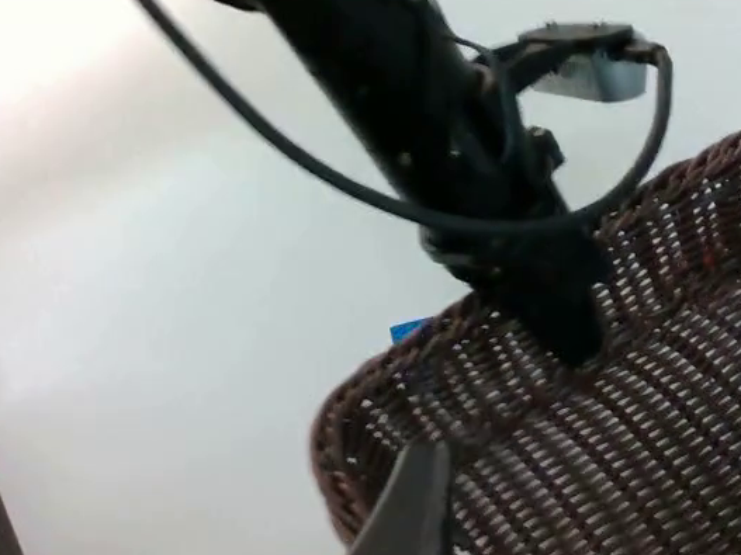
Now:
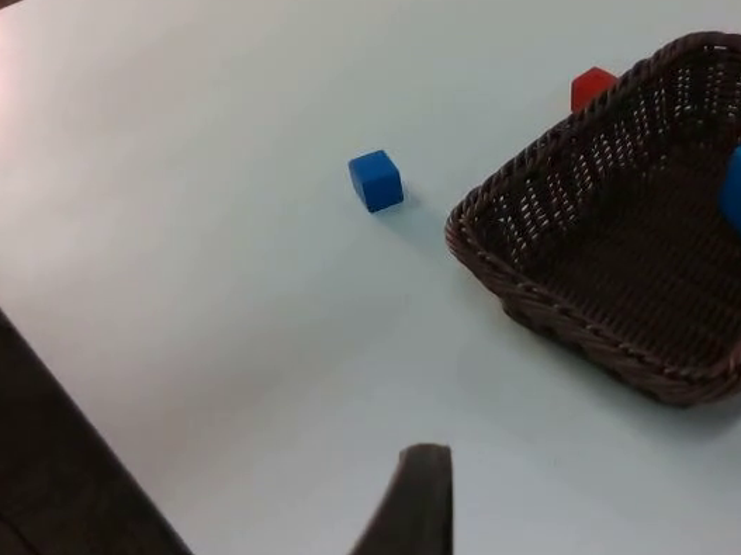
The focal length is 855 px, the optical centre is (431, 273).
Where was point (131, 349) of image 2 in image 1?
[115, 545]
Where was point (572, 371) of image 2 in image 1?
out of view
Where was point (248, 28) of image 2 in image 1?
hidden
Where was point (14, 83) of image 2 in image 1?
[38, 94]
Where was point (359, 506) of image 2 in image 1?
out of view
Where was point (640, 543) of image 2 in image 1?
out of view
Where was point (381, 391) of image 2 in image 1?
out of view
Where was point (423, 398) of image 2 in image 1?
out of view
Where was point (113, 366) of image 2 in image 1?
out of view
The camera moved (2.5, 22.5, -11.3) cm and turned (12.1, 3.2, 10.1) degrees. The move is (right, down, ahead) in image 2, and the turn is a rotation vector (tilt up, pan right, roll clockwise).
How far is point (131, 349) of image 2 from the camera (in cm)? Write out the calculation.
Same point in image 1: (115, 545)
Lens distortion: small
Without the rotation = (115, 545) rotated by (-12.1, -3.2, -10.1) degrees = (100, 835)
Shift in y = 835 - 349 = 486 px
Pixels from centre = 835 - 273 = 562 px
Depth = (focal length × move down - pixels from centre × move ahead) / shift = (855 × 22.5 - 562 × (-11.3)) / 486 = (19237.5 - (-6350.6)) / 486 = 25588.1 / 486 = 52.7 cm
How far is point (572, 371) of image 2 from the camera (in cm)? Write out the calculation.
Same point in image 1: out of view, so can't triangulate
Estimated depth ≈ 49.6 cm
